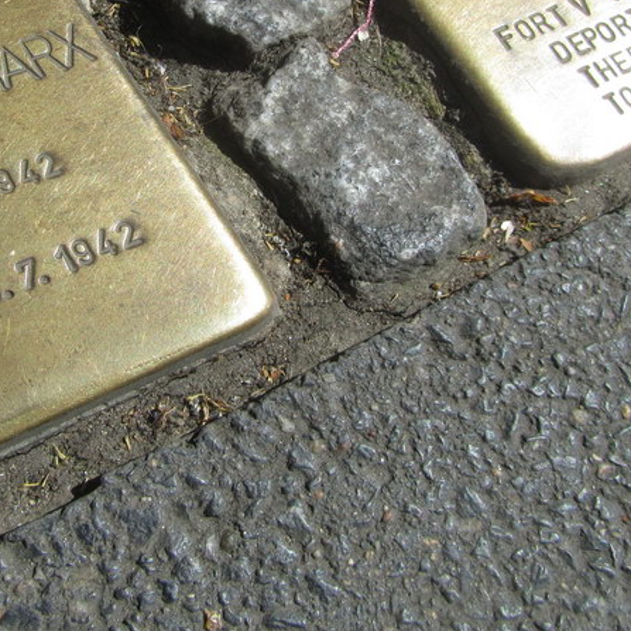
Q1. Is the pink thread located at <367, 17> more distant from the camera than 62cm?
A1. nope

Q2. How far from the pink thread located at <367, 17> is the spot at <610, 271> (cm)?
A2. about 7.3cm

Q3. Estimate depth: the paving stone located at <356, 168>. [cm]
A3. about 29.1cm

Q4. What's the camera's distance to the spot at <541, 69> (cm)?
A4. about 29.7cm

